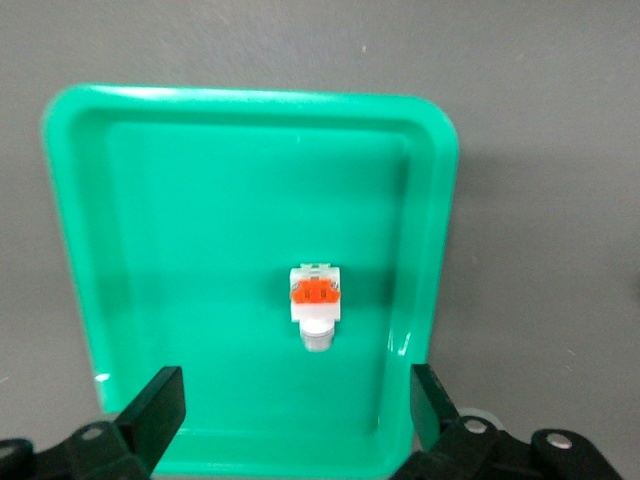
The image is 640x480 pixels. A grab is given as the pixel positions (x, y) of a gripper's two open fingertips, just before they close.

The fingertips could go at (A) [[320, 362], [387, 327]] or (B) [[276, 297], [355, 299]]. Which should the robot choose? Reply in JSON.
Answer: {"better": "B", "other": "misses"}

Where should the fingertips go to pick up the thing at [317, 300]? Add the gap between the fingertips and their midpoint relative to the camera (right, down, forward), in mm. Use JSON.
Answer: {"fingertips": [[279, 303], [352, 301]], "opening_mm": 58, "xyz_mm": [-5, 46, 307]}

